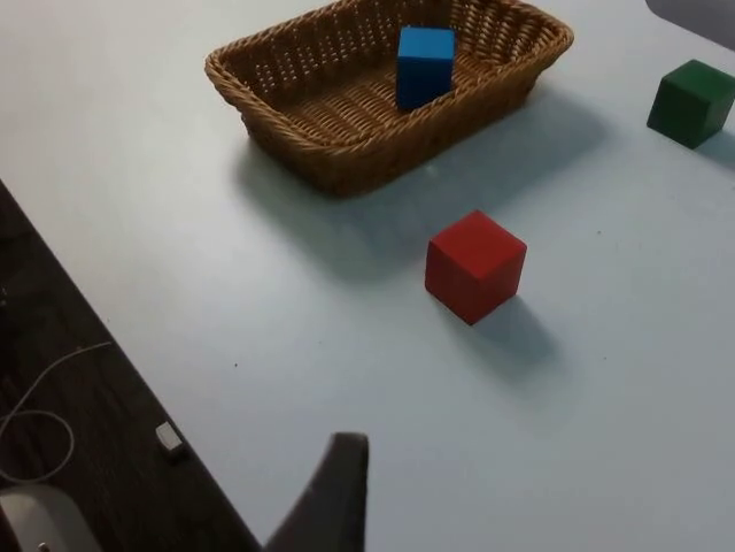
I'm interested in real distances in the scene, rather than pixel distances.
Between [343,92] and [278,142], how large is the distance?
140mm

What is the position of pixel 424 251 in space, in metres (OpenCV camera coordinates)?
(0.045, -0.035, 0.545)

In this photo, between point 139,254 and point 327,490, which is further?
point 139,254

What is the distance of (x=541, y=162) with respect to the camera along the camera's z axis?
61.8cm

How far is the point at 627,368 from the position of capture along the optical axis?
470mm

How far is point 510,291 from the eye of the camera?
501 millimetres

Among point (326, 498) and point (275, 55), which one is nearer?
point (326, 498)

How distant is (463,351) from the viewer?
47.9 centimetres

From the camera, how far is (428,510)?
0.40m

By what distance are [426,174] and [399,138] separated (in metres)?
0.07

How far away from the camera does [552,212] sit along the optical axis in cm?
57.4

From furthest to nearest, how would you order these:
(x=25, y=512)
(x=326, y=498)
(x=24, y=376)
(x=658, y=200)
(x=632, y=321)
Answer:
(x=24, y=376)
(x=25, y=512)
(x=658, y=200)
(x=632, y=321)
(x=326, y=498)

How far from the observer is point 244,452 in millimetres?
429

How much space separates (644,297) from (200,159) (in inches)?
15.18

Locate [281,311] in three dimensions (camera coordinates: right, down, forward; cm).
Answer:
(-6.1, 1.1, 50.4)

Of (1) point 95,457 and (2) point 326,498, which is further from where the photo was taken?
(1) point 95,457

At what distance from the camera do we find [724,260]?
1.765 feet

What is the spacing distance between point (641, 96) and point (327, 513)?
0.69 metres

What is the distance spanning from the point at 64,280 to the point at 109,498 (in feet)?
2.68

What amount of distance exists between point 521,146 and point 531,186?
0.06 metres

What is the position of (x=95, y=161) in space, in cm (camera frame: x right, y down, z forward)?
(-23.7, -11.8, 62.0)

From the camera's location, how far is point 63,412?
1.34 metres

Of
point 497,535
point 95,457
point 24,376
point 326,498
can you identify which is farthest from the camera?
point 24,376
